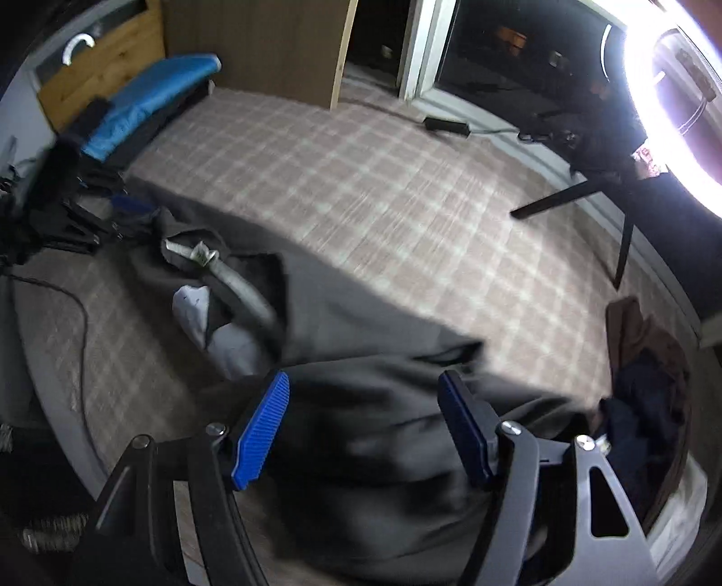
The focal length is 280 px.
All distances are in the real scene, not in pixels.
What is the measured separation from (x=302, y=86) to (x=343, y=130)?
11.8 centimetres

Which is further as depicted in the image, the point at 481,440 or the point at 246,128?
the point at 246,128

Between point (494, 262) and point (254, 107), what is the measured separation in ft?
1.35

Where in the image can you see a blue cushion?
[149, 99]

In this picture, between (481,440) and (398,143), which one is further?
(398,143)

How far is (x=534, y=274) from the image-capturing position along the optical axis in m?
0.26

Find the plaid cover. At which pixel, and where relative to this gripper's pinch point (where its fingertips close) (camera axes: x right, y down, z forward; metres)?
(384, 171), offset (0.025, -0.184, 0.164)

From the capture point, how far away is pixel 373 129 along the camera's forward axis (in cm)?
32.3

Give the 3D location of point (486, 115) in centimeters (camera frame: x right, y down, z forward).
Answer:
(19.8, -29.4, 33.4)

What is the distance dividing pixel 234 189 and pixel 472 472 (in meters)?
0.32

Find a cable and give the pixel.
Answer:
(85, 323)

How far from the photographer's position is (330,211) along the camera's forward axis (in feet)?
0.88

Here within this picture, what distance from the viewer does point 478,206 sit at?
28.8cm

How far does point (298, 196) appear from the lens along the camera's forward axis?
27.1 centimetres

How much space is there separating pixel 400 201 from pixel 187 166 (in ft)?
0.93

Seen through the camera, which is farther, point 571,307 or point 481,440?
point 571,307

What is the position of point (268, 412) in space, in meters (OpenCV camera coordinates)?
(-0.034, 0.041, 0.091)

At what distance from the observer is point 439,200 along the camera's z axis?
284 mm

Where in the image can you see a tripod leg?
[564,194]

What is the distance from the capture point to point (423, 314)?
0.772 ft

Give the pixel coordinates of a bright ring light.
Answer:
[677,113]

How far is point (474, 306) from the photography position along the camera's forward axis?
242mm
